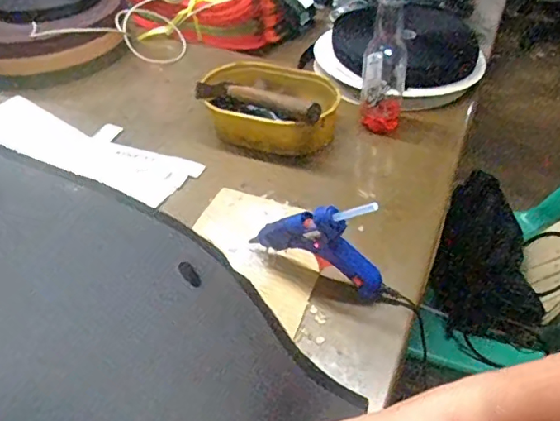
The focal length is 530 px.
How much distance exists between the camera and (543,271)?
85.1 centimetres

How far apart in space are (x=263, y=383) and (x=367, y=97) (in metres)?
0.489

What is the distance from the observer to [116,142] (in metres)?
0.710

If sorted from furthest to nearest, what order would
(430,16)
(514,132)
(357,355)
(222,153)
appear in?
1. (514,132)
2. (430,16)
3. (222,153)
4. (357,355)

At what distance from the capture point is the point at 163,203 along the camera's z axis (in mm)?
638

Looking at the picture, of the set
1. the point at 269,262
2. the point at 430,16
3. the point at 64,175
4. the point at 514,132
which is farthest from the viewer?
the point at 514,132

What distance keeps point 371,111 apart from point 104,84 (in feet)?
1.340

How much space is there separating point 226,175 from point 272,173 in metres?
0.057

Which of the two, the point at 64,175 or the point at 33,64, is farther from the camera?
the point at 33,64

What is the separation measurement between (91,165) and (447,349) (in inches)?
22.93

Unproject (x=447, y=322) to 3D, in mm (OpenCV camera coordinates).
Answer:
(270, 179, 846)

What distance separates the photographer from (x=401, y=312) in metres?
0.521

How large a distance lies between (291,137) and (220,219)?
0.144m

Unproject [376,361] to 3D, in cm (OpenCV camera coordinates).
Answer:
(8.9, 13.7, 48.6)

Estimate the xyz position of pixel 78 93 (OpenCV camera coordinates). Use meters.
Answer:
(-0.305, -0.177, 0.815)

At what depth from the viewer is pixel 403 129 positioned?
74.9 cm

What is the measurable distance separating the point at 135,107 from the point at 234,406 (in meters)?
0.577

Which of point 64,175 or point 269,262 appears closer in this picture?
point 64,175

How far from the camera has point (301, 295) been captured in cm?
53.4

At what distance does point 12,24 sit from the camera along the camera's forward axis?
797 millimetres

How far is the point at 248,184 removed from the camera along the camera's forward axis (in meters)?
0.663

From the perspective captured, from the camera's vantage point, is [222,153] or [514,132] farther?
[514,132]

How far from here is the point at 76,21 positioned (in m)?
0.806
